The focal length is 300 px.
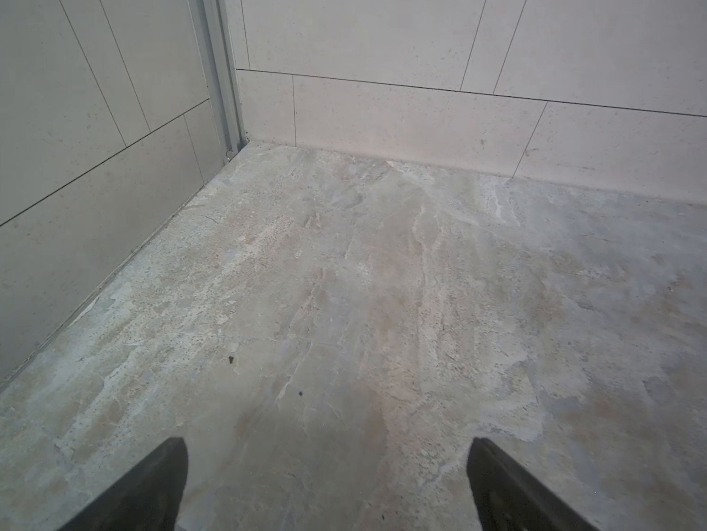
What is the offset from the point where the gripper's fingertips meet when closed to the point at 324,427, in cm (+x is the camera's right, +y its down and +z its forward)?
(-0.8, 3.2, 7.5)

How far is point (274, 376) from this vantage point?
18.4 centimetres

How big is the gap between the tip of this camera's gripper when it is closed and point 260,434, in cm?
8.8

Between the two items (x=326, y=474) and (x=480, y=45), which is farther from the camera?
(x=480, y=45)

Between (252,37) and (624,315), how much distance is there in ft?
1.628

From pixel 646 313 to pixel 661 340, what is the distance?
2.5cm

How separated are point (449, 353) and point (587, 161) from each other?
36.4cm

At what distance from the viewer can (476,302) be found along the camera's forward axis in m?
0.244

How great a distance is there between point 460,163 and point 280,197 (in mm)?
271

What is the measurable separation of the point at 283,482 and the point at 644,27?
50.6 cm

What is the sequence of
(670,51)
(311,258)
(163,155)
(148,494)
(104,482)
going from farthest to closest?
1. (670,51)
2. (163,155)
3. (311,258)
4. (104,482)
5. (148,494)

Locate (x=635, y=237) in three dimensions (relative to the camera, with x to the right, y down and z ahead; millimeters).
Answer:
(282, -26, 328)

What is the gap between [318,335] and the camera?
0.685ft

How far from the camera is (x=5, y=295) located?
0.182 m

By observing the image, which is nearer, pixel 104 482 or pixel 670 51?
pixel 104 482

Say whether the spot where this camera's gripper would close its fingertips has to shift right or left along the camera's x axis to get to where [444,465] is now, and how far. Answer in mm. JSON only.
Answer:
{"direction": "right", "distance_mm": 57}

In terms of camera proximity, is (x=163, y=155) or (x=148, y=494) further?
(x=163, y=155)

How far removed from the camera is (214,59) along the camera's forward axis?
346 millimetres

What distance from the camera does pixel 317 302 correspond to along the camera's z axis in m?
0.229

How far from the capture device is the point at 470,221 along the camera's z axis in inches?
12.78

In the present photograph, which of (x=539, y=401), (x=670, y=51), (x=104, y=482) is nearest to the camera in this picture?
(x=104, y=482)

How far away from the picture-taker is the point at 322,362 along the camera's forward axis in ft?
0.636

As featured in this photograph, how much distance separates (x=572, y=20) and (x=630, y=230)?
0.706 feet

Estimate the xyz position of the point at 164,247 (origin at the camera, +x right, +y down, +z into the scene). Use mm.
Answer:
(-179, -16, 264)

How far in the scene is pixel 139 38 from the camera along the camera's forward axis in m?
0.260

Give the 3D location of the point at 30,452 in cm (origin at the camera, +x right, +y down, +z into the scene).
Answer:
(-17.4, 9.4, 13.9)

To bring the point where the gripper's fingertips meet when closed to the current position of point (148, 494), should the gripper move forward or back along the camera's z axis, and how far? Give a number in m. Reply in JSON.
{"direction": "back", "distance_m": 0.026}
